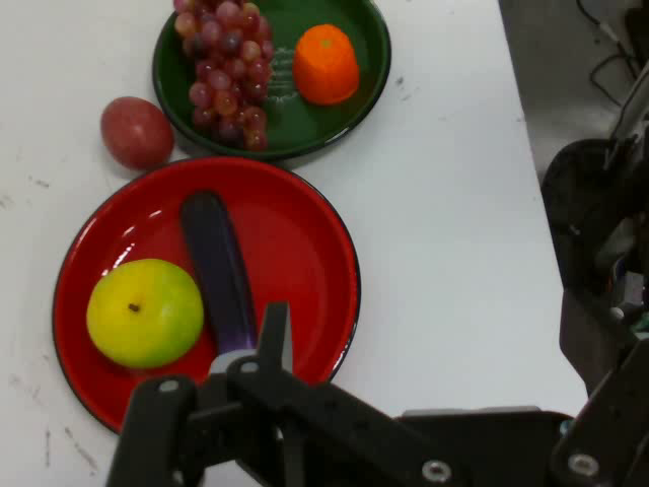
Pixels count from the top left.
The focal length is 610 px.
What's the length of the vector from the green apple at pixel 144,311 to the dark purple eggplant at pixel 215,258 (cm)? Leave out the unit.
6.9
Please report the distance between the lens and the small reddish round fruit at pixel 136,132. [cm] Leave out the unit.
50.9
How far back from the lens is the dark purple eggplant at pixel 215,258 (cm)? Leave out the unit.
47.2
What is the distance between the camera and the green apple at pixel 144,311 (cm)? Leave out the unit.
43.3
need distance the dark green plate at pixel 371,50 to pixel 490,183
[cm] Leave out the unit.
16.5
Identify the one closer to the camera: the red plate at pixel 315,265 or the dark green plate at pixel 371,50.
red plate
